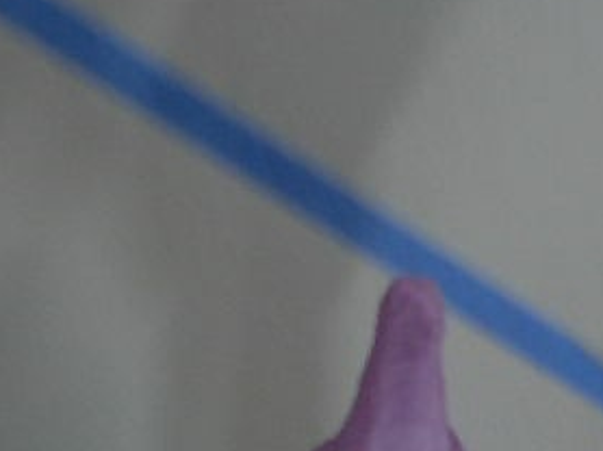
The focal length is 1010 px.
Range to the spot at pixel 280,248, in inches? Looks like 9.0 inches.
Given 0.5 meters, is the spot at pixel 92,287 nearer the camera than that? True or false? true
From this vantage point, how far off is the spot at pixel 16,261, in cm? It's 22.0 centimeters away.
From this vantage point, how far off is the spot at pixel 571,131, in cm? Approximately 23.2 centimeters.
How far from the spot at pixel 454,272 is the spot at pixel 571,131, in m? Around 0.042 meters, point to point.
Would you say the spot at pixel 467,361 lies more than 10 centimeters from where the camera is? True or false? true
